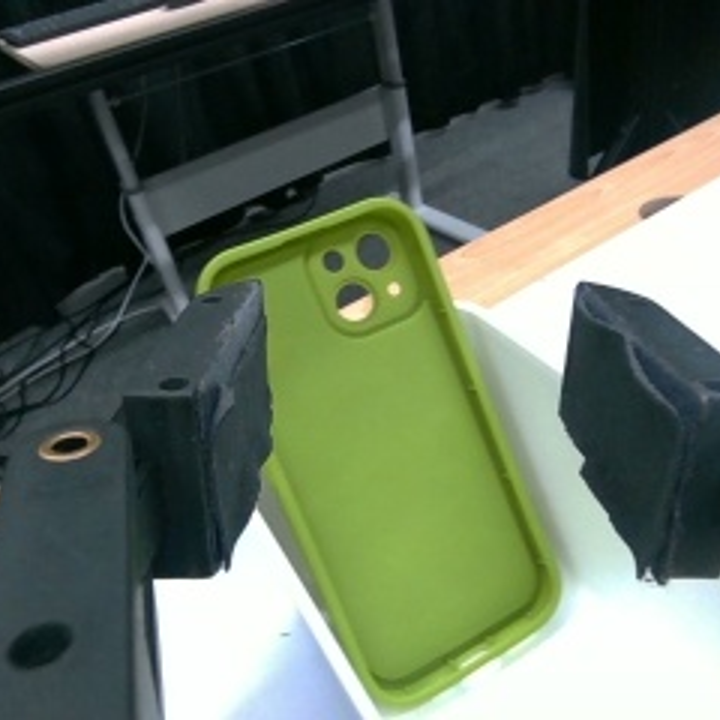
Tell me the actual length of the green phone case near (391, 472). Probably 15.3 centimetres.
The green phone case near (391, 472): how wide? 7.4 centimetres wide.
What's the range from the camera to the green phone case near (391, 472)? 21.5 centimetres from the camera.
